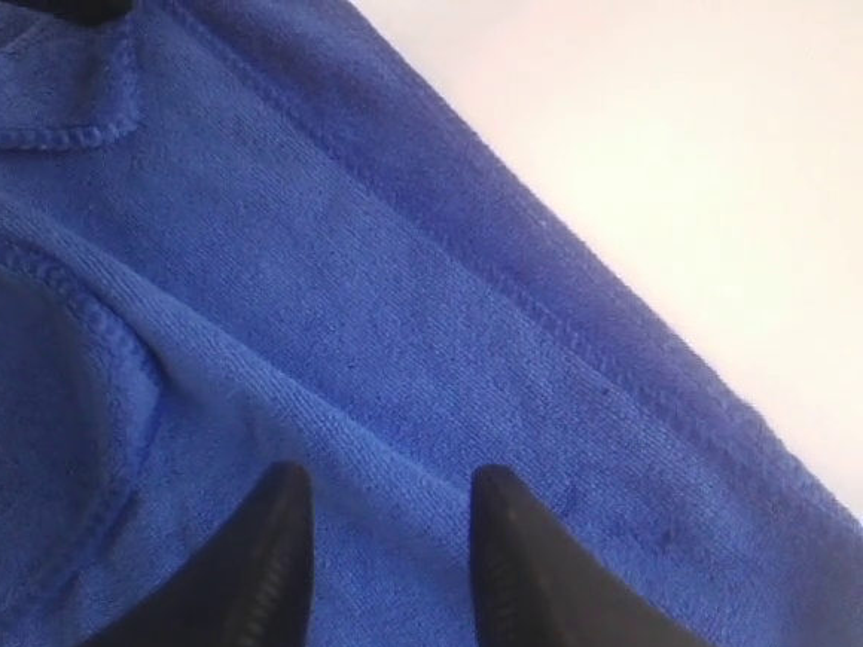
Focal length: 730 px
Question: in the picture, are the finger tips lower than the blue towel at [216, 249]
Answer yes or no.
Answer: yes

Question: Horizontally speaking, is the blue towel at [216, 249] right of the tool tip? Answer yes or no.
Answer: no

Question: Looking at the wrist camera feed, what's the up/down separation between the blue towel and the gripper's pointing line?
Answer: 2.3 cm up

